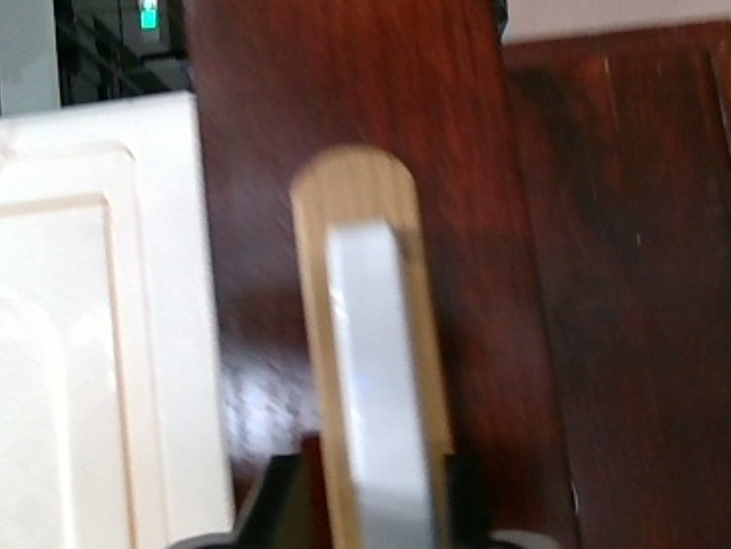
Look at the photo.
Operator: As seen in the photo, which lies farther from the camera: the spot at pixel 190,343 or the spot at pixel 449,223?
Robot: spot at pixel 190,343
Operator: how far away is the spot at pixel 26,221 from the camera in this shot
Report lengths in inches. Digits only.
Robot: 11.5
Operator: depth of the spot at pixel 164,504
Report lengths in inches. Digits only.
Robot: 11.3
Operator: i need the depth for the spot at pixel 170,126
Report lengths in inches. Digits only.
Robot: 11.5
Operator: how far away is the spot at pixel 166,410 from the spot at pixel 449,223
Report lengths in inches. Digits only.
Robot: 6.2
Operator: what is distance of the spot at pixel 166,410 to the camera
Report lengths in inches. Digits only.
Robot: 11.4
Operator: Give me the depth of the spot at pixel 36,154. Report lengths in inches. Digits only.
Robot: 11.5
